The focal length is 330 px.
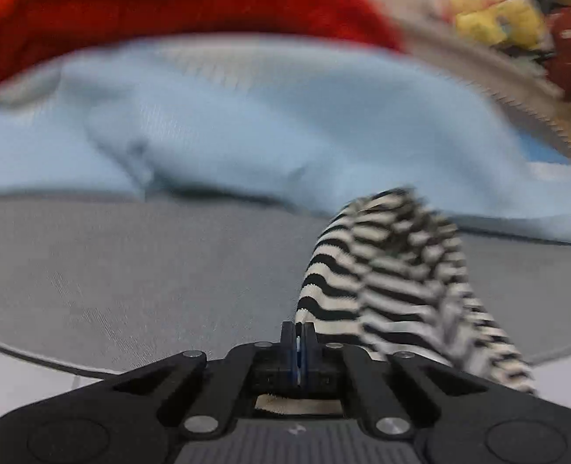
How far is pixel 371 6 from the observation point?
29.2 centimetres

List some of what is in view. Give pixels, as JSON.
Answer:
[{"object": "striped garment", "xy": [396, 281]}]

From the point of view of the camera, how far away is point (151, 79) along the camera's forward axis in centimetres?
26.6

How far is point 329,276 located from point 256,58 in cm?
20.8

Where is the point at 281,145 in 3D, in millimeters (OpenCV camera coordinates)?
(-4, -77, 282)

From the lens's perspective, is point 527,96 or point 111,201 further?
point 527,96

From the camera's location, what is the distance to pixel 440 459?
0.140 feet

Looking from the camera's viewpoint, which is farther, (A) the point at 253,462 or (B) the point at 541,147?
(B) the point at 541,147

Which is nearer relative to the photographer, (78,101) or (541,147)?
(78,101)

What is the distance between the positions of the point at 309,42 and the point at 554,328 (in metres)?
0.369

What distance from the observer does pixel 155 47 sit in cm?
26.9

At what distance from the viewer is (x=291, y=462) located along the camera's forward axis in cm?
4.7

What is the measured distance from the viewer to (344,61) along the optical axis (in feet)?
0.886

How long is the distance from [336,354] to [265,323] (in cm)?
11.5

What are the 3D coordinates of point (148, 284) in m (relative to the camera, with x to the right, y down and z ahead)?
(-0.099, 0.036, 0.217)

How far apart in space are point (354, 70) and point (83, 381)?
0.327m

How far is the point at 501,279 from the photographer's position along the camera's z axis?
10.41 inches

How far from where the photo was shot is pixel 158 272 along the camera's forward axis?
0.226 meters
